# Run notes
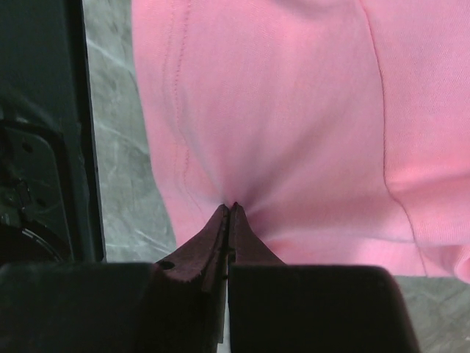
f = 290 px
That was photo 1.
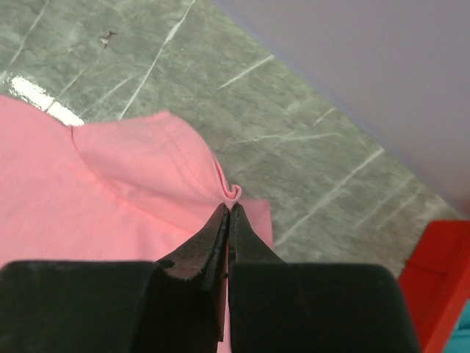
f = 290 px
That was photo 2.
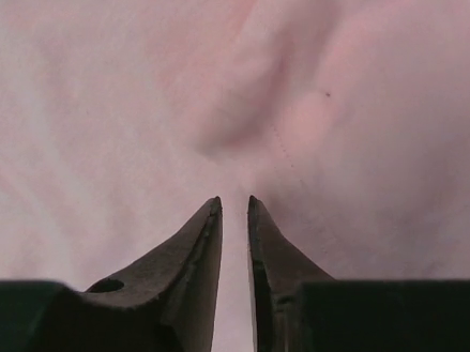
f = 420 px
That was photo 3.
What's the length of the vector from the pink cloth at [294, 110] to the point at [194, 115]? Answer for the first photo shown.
around 1.8 inches
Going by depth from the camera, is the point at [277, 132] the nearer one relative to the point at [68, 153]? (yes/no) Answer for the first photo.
yes
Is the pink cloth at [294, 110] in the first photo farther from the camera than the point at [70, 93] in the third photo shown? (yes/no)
no
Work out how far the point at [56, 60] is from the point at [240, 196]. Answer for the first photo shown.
around 4.4 inches
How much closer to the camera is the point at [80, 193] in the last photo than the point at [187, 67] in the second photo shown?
2.5 inches
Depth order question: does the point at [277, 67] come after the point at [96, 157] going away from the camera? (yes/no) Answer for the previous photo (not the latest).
yes
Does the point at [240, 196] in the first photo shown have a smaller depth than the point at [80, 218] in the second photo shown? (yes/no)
yes
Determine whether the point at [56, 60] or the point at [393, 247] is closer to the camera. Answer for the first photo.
the point at [56, 60]
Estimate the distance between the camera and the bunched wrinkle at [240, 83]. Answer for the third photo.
around 5.9 inches
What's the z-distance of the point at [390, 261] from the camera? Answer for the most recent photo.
around 6.8 inches
